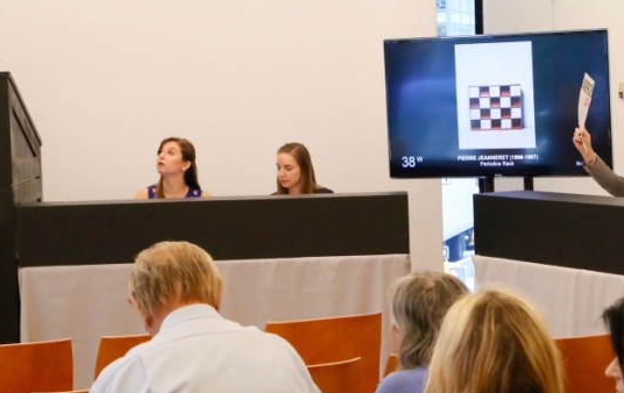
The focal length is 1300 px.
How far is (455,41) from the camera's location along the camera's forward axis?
7033 millimetres

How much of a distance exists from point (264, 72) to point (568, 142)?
2.72 metres

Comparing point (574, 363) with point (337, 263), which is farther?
point (337, 263)

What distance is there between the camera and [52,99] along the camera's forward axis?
28.0 feet

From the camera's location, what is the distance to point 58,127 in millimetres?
8549

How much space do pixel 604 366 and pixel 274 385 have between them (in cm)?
131

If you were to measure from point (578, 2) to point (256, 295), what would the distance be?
423 centimetres

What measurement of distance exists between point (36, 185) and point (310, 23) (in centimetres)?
245

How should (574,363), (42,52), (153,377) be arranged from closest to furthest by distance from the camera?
1. (153,377)
2. (574,363)
3. (42,52)

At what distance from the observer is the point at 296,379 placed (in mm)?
2850

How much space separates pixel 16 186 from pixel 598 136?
2.91 meters

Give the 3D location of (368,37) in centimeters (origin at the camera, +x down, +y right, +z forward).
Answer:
(-109, 39, 897)

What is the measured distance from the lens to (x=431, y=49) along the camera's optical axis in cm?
707

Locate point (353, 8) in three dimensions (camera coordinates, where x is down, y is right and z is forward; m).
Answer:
(-1.29, 0.28, 8.95)

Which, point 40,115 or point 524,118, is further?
point 40,115

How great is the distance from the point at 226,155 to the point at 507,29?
2.69 meters

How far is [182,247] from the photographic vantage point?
3.19 metres

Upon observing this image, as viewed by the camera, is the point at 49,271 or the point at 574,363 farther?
the point at 49,271

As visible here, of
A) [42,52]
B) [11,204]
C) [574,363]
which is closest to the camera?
[574,363]

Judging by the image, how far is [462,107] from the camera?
7024 mm

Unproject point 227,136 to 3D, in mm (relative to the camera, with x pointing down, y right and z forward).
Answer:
(-401, -563, 8826)

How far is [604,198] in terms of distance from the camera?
5.49 m

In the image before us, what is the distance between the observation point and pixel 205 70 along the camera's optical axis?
28.9 ft
